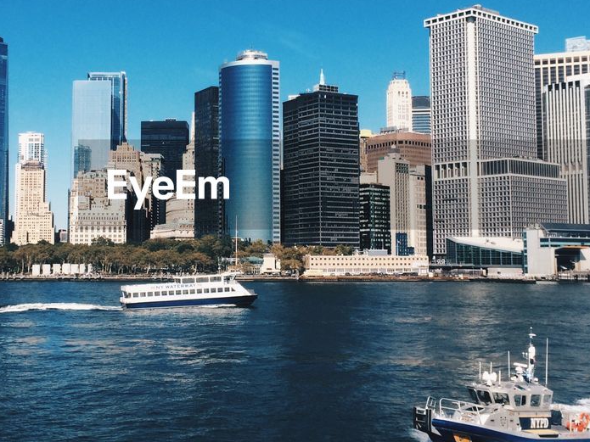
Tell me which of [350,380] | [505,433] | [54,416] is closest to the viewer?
[505,433]

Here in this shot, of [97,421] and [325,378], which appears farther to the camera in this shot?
[325,378]

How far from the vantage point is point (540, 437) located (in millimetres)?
51278

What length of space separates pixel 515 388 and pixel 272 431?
649 inches

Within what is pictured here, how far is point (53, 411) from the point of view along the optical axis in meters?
61.9

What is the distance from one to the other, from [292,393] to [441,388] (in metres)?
13.0

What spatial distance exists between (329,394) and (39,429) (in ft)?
81.1

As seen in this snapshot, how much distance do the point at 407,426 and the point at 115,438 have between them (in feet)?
67.5

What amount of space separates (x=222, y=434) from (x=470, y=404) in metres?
16.6

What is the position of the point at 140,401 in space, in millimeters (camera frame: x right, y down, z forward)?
(-12740, 14906, 65589)

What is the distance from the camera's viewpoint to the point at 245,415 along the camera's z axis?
60768 mm

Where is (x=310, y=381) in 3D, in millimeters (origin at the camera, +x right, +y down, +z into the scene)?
(1325, 14939, 75144)

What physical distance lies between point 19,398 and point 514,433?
4030 cm

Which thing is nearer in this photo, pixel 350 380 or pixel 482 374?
pixel 482 374

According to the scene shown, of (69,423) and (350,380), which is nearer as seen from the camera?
(69,423)

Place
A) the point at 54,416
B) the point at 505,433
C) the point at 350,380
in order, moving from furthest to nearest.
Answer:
the point at 350,380 → the point at 54,416 → the point at 505,433

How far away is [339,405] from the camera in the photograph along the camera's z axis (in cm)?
6462

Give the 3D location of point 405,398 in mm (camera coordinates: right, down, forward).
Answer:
(9027, 14705, 67571)

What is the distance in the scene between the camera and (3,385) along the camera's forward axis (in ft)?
237

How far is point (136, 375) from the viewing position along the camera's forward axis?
78136mm

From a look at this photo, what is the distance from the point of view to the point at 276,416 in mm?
60579

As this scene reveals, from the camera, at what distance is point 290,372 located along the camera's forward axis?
79.9 m

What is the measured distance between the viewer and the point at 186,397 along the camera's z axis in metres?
67.0
